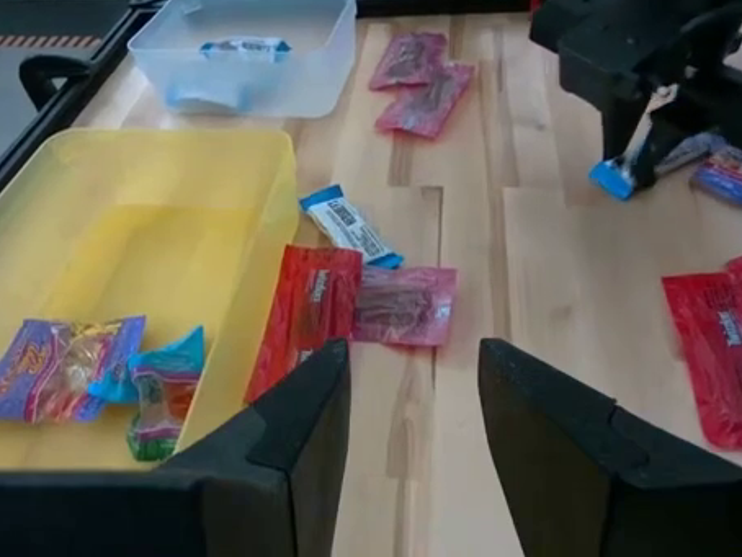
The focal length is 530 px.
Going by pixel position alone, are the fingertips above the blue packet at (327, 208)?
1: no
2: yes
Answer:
1: no
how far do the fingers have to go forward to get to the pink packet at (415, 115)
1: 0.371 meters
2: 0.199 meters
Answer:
1: 0.371 meters
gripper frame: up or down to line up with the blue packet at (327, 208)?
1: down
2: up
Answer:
1: down
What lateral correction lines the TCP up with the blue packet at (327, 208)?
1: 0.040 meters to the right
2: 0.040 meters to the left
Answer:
2: 0.040 meters to the left
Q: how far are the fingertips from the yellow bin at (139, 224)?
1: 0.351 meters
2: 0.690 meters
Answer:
1: 0.351 meters
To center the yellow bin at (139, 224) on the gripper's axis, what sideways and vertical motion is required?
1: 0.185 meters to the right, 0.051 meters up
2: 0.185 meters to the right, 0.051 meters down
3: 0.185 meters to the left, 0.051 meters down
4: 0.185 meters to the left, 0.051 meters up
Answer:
3: 0.185 meters to the left, 0.051 meters down
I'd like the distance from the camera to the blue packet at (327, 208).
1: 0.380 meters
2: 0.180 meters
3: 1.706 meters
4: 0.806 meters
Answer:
1: 0.380 meters
